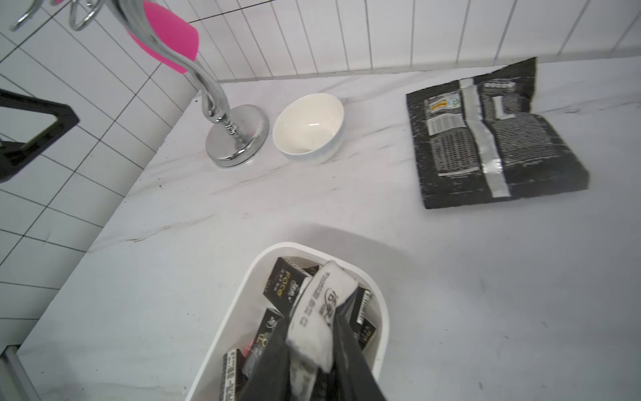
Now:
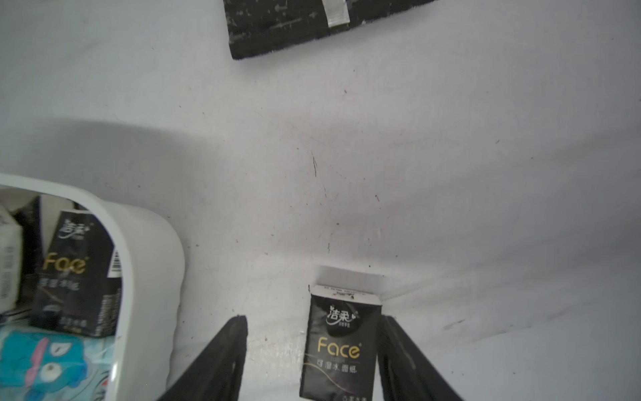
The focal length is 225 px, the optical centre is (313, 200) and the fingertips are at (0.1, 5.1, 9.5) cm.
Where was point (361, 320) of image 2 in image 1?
out of view
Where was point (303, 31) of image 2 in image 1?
[474, 198]
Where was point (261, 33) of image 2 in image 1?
[444, 196]
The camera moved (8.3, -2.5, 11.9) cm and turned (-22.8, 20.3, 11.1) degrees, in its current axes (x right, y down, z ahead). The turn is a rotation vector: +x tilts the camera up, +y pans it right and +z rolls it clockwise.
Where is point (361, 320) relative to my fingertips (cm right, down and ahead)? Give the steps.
Same point in image 1: out of view, so can't triangulate
Depth ~ 14.0 cm
Right of the camera ~ 3.0 cm
Down from the camera ~ 7.0 cm
From the fingertips = (right, down, depth) - fingertips = (3.0, 7.0, 14.0) - (0.1, 5.1, 9.5) = (2.9, 1.9, 4.5) cm
Between the fingers? no
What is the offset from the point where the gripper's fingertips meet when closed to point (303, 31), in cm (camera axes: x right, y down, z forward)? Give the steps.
Same point in image 1: (474, 198)
Lens distortion: small
With the camera's turn undone = (474, 198) rotated by (22.8, -20.3, -11.1) degrees = (373, 88)
Shift in x = 373 - 303 = 70 px
Pixels from centre = 373 - 313 = 60 px
Depth = (focal length * move right - pixels from centre * move ahead) / shift = (225 * 8.3 - 60 * 11.9) / 70 = (1867.5 - 714) / 70 = 1153.5 / 70 = 16.5 cm
Right of the camera ~ -0.7 cm
Down from the camera ~ -11.6 cm
From the fingertips = (right, down, depth) - fingertips = (-0.7, -11.6, 16.5) - (0.1, 5.1, 9.5) = (-0.8, -16.7, 7.0) cm
Between the fingers? no
